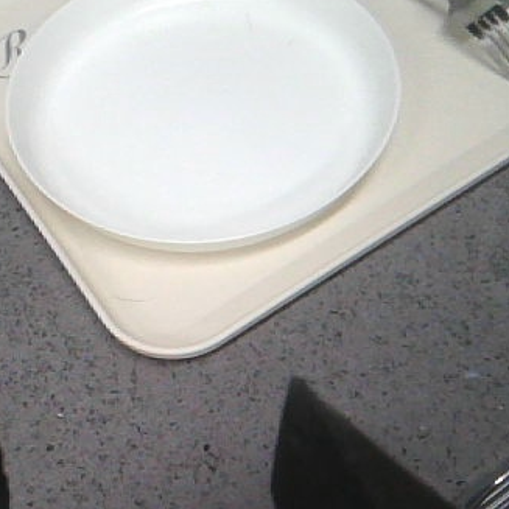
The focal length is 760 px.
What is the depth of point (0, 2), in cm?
43.7
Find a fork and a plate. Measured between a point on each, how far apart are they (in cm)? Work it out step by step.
Fork: pixel (481, 14), depth ~ 36.8 cm
Plate: pixel (201, 100), depth ~ 37.6 cm
Offset across the image ~ 13.8 cm
Depth offset = 37.6 - 36.8 = 0.8 cm
Total distance = sqrt(offset across the image**2 + depth offset**2) = sqrt(13.8**2 + 0.8**2) = 13.8 cm
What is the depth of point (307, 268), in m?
0.319
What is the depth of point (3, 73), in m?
0.406
